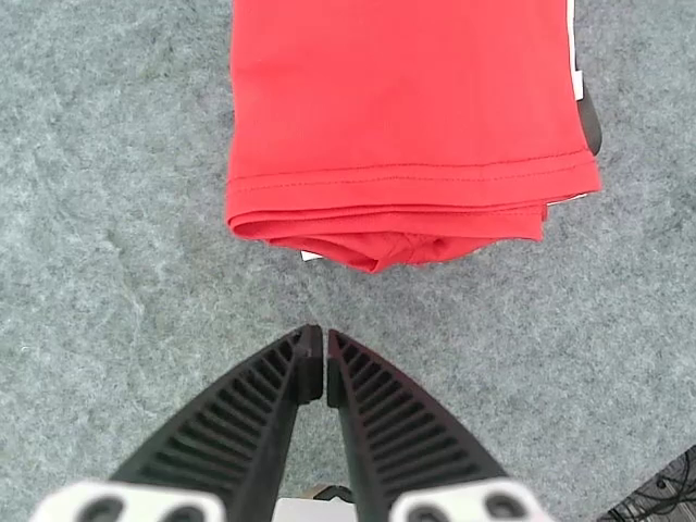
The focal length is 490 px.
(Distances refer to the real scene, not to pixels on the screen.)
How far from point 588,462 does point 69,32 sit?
376 mm

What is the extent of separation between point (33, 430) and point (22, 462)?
1.7 centimetres

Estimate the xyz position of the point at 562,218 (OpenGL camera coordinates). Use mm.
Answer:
(116, 25, -279)

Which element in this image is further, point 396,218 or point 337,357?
point 396,218

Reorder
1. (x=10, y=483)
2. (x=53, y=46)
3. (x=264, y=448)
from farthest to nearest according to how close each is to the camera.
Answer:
(x=53, y=46) → (x=10, y=483) → (x=264, y=448)

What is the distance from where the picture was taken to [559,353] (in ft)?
0.89

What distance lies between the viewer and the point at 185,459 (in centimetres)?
8.4

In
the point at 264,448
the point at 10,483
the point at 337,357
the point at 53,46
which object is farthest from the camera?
the point at 53,46

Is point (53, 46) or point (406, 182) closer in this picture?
point (406, 182)

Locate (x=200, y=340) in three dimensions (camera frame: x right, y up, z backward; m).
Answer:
(-0.084, -0.042, -0.262)

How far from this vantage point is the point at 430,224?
19.8 cm

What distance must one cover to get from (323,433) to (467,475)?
0.19 m

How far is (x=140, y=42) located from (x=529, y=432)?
0.31 metres

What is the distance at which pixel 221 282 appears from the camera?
0.27m

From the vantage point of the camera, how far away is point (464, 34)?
0.21 meters

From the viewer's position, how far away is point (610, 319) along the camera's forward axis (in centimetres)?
27.4

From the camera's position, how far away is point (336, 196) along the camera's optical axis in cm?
19.4

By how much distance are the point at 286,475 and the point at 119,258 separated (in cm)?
14.6

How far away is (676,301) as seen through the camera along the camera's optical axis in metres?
0.28

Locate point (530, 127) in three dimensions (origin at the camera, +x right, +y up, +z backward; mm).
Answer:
(73, 57, -209)

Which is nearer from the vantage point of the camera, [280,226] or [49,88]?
[280,226]

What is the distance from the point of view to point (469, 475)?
0.08m

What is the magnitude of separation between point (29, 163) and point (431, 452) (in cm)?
28.0
